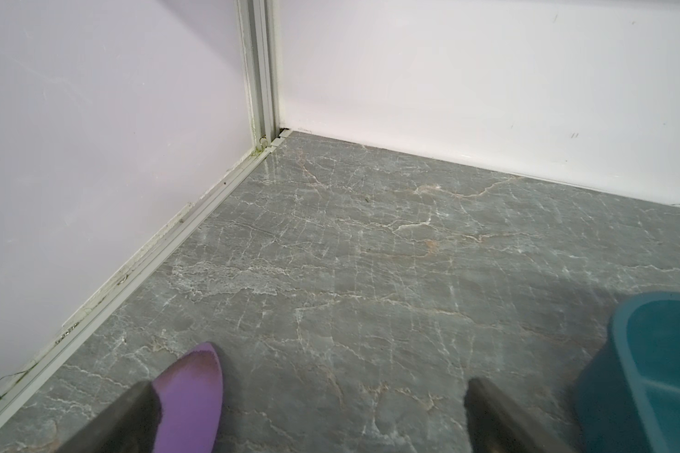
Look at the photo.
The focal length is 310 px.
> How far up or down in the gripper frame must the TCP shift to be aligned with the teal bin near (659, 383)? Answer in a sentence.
Shift 0.076 metres down.
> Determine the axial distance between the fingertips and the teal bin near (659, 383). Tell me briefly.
Estimated 0.062 metres.
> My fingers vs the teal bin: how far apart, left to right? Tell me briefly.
From here, 0.214 metres to the right.
